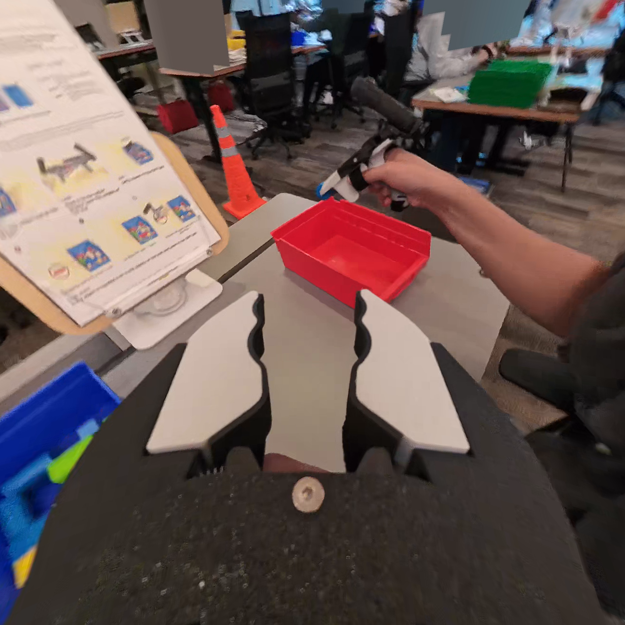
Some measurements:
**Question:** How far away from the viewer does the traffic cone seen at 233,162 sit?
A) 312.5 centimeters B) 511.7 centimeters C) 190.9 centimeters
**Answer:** C) 190.9 centimeters

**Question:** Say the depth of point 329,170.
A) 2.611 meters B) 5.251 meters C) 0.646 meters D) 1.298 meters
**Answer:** A) 2.611 meters

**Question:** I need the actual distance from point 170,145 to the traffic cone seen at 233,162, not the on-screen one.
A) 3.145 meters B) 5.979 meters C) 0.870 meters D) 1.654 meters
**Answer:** D) 1.654 meters

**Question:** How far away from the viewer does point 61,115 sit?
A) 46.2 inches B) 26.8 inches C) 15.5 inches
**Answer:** C) 15.5 inches

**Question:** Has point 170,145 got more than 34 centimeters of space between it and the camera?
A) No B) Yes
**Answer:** B) Yes

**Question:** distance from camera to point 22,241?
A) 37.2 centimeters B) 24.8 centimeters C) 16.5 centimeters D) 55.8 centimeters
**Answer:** A) 37.2 centimeters

